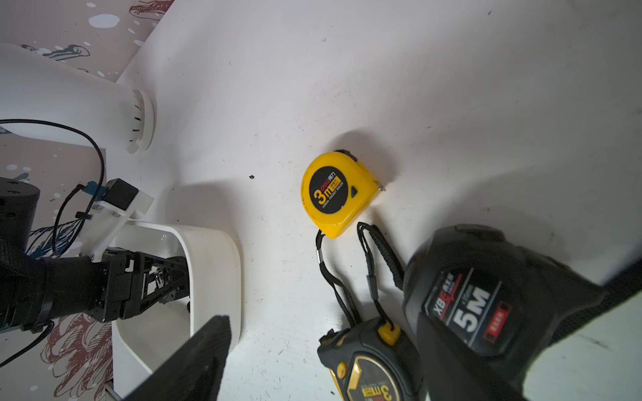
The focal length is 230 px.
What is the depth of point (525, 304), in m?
0.10
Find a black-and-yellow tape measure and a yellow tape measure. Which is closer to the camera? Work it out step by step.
Black-and-yellow tape measure: at (371, 368), depth ≈ 14.7 cm
Yellow tape measure: at (330, 194), depth ≈ 17.5 cm
Depths: 14.7 < 17.5
Closer: black-and-yellow tape measure
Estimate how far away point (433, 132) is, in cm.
15.9
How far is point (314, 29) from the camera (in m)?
0.22
